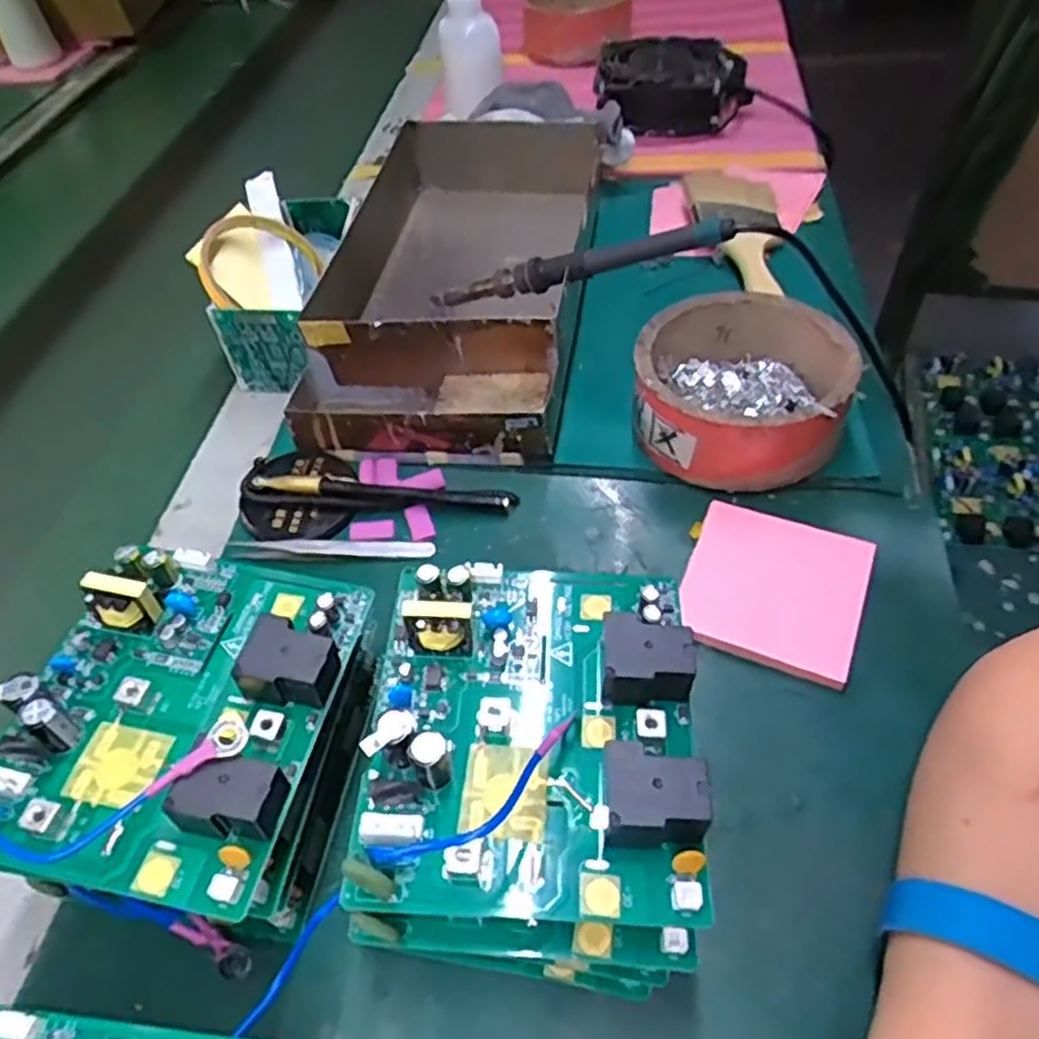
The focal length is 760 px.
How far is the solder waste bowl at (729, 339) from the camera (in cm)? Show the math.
Edge pixels: (634, 368), (863, 368)
Real size across the line of sight ~ 13.6 cm
Size in pixels = 863 - 634 = 229 px
Depth = focal length * real size / size in pixels = 760 * 13.6 / 229 = 45.1 cm
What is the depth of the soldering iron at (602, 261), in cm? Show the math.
Edge pixels: (431, 302), (736, 226)
Real size across the line of sight ~ 19.8 cm
Size in pixels = sqrt((736 - 431)**2 + (302 - 226)**2) = 314 px
Depth = focal length * real size / size in pixels = 760 * 19.8 / 314 = 47.9 cm
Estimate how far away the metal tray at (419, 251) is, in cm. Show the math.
Edge pixels: (446, 120), (446, 453)
Real size across the line of sight ~ 24.1 cm
Size in pixels = 453 - 120 = 333 px
Depth = focal length * real size / size in pixels = 760 * 24.1 / 333 = 55.0 cm
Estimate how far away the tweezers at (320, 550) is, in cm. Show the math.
Edge pixels: (228, 547), (436, 551)
Real size across the line of sight ~ 11.7 cm
Size in pixels = sqrt((436 - 228)**2 + (551 - 547)**2) = 208 px
Depth = focal length * real size / size in pixels = 760 * 11.7 / 208 = 42.8 cm
